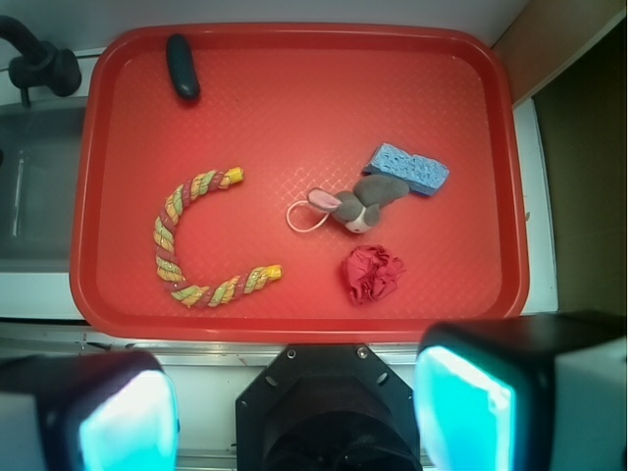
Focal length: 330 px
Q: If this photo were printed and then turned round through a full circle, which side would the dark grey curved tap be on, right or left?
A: Left.
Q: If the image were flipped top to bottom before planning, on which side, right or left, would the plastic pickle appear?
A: Left.
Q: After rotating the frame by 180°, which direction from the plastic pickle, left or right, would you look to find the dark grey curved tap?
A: Right.
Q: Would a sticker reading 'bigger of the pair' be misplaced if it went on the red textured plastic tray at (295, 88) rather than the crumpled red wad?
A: No.
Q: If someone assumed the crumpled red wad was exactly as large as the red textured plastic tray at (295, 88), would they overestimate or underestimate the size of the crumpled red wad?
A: Overestimate.
